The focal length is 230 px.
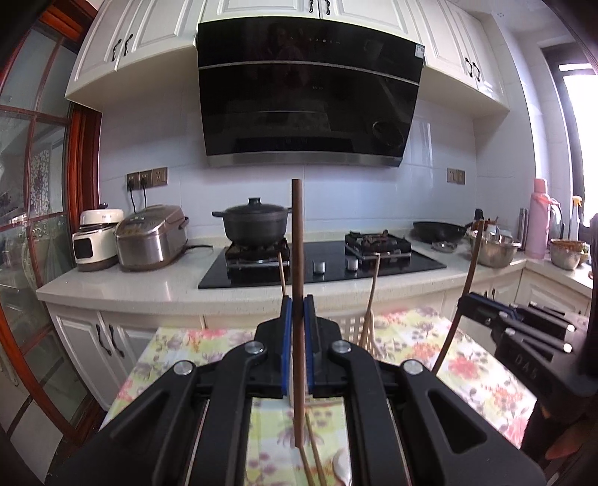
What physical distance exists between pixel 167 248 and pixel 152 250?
0.217 ft

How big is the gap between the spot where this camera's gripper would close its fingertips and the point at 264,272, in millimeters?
586

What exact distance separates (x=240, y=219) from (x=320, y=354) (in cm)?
68.5

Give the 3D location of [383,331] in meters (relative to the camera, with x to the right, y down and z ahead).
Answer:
(0.220, 0.220, 0.539)

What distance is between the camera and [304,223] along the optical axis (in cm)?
112.7

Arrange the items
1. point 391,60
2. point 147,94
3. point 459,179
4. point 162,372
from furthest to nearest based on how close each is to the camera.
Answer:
point 459,179
point 147,94
point 391,60
point 162,372

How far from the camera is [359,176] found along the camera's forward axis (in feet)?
3.620

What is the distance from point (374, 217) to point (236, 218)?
0.750 meters

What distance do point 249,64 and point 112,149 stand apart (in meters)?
0.895

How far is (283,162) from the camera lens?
96.7cm

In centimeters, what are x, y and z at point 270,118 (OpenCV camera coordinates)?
(-11.0, -50.7, 81.4)

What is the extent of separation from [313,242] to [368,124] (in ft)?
1.933

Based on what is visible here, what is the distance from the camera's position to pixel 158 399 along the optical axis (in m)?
0.045

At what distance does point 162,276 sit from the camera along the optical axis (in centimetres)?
67.3

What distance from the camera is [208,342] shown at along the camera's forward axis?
0.506 m

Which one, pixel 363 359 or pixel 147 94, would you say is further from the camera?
pixel 147 94

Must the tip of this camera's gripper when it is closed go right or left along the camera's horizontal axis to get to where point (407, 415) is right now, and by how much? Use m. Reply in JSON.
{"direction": "right", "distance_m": 0.031}

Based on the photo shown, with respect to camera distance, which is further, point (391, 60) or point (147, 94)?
point (147, 94)

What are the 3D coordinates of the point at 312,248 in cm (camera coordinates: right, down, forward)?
(5.8, 1.1, 95.4)

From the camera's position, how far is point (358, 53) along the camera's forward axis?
0.633 m

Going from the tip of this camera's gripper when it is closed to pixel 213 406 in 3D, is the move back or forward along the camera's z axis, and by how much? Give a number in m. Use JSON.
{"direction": "back", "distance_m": 0.086}

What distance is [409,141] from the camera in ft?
3.570

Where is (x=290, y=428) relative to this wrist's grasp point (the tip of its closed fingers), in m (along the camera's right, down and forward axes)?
(-0.012, 0.255, 0.150)

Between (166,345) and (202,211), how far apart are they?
726 millimetres

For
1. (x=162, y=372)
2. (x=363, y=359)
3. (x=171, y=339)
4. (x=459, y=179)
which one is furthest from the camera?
(x=459, y=179)

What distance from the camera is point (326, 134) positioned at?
892 millimetres

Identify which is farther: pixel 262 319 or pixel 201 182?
pixel 201 182
